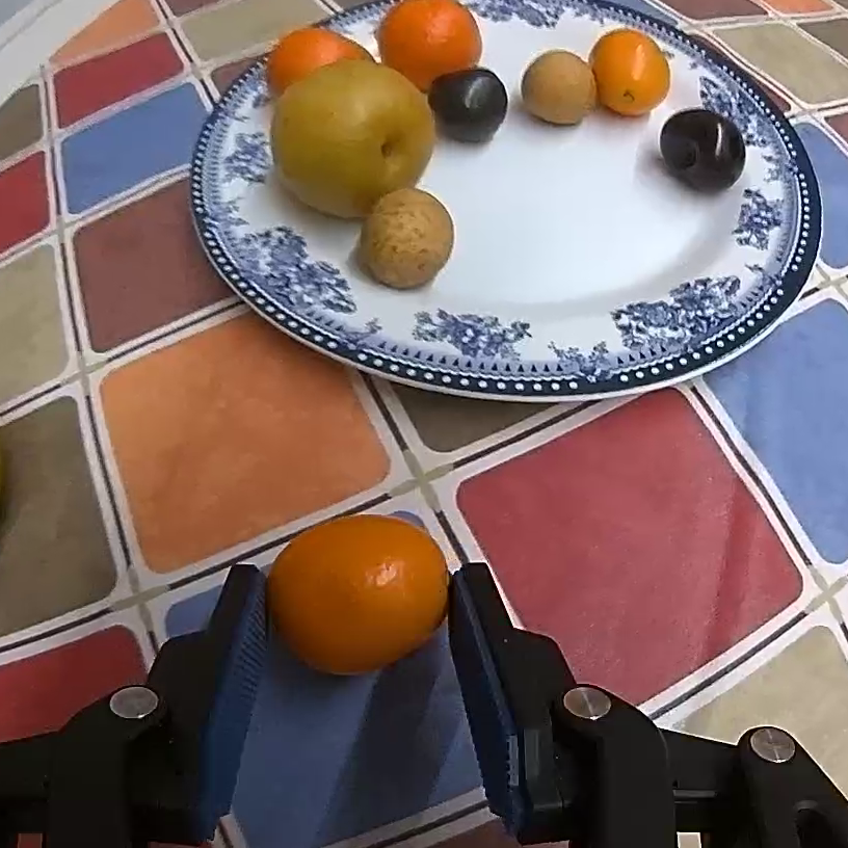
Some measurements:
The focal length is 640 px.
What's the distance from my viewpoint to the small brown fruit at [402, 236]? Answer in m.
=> About 0.17 meters
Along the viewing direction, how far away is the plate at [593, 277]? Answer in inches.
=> About 7 inches
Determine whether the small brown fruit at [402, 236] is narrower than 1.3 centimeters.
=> No
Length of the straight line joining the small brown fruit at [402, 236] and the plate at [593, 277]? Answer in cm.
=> About 6 centimeters
